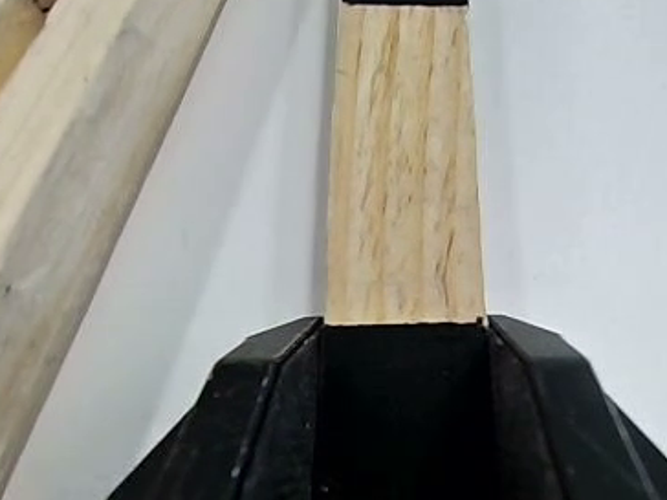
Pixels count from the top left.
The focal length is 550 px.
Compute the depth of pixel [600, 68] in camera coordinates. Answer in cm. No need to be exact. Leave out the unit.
13

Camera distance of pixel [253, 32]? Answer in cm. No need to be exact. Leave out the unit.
15

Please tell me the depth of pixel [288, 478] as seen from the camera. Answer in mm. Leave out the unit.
71

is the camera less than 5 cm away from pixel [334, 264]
No.

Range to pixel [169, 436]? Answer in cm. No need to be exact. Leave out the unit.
7

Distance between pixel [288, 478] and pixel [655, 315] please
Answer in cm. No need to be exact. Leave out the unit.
8

